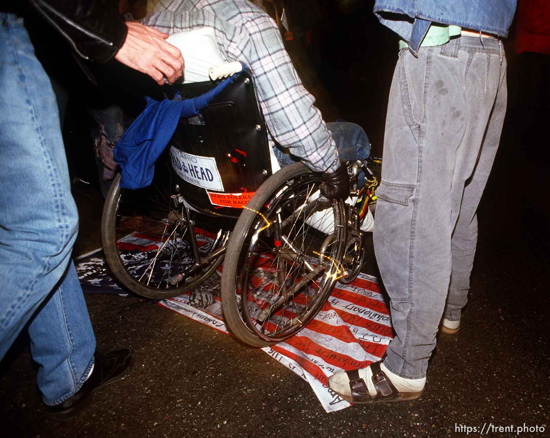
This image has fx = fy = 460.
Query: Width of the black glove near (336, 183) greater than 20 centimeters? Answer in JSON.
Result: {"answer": false}
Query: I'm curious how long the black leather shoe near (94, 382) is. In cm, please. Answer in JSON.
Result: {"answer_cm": 33}
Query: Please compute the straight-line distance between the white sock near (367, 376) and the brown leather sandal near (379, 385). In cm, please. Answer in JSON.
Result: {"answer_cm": 5}
